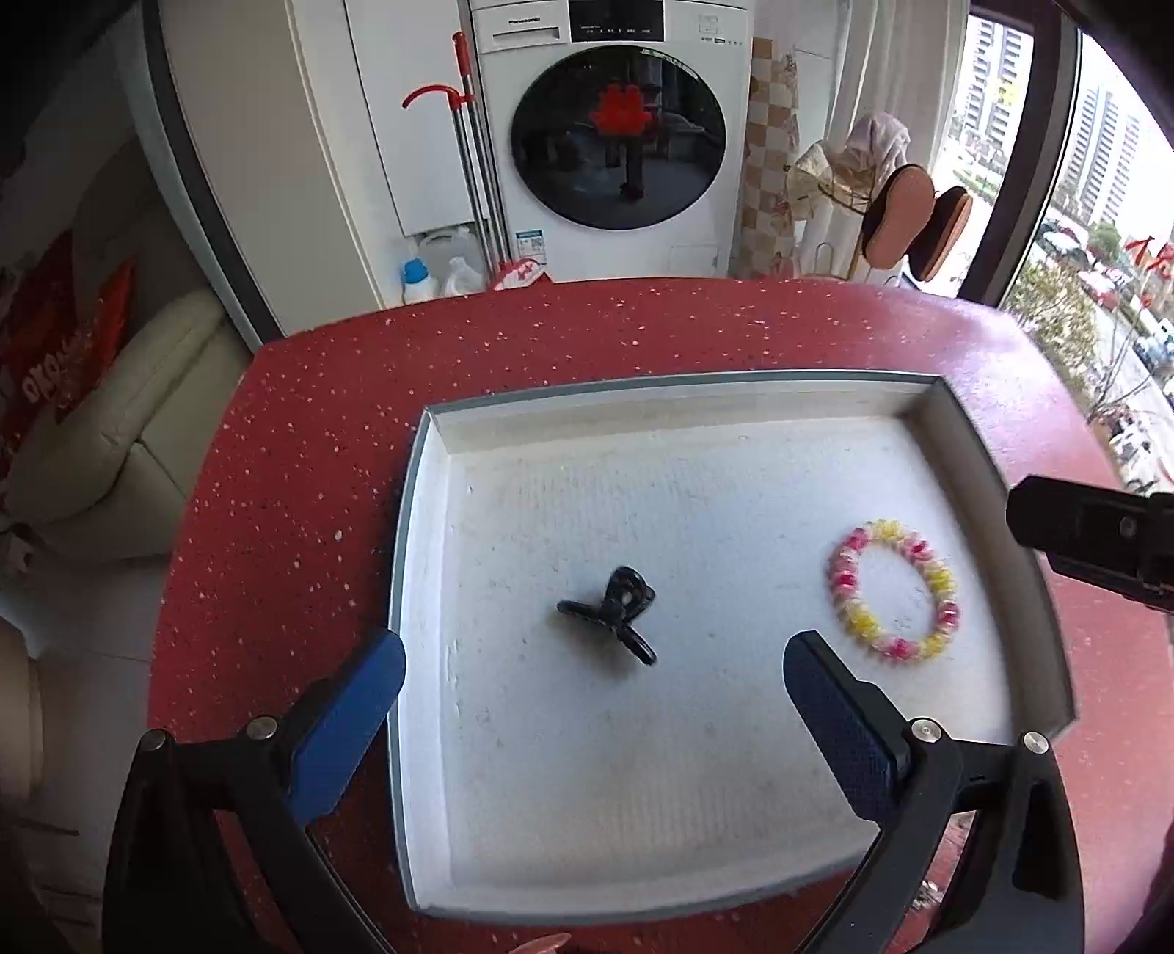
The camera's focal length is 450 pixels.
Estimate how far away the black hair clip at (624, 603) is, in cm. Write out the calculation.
Real span ≈ 2.3 cm
Opposite edges: (608, 629), (641, 576)
Span in the image = sqrt((641 - 608)^2 + (629 - 576)^2) = 62 px
Distance from the camera = focal length * real span / span in the image = 450 * 2.3 / 62 = 16.7 cm
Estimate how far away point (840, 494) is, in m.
0.198
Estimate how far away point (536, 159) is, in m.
0.799
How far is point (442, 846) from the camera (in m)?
0.126
